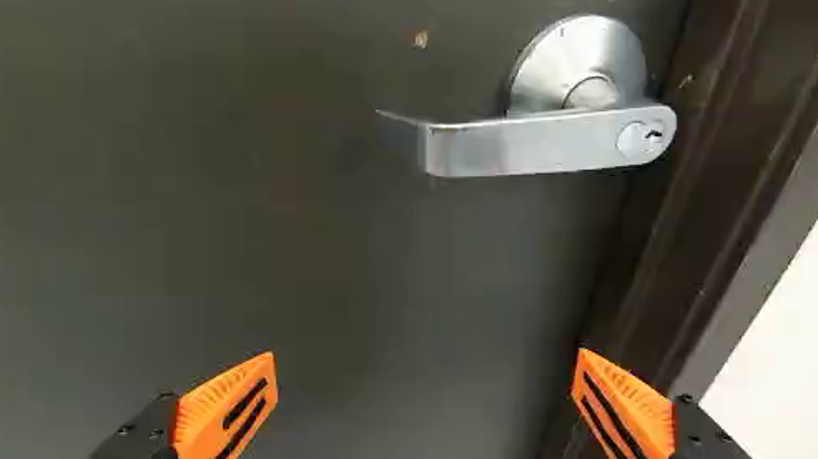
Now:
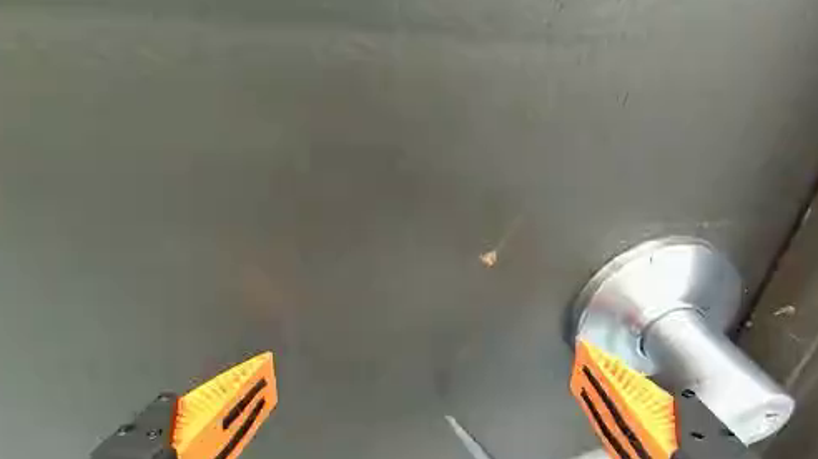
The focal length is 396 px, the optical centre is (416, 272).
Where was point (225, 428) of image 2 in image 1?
on the gripper
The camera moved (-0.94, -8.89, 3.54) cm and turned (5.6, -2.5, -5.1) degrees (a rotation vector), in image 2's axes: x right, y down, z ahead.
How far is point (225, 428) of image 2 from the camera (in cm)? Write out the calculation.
In image 1: it moves with the camera, so can't triangulate
Estimated depth ≈ 14.5 cm
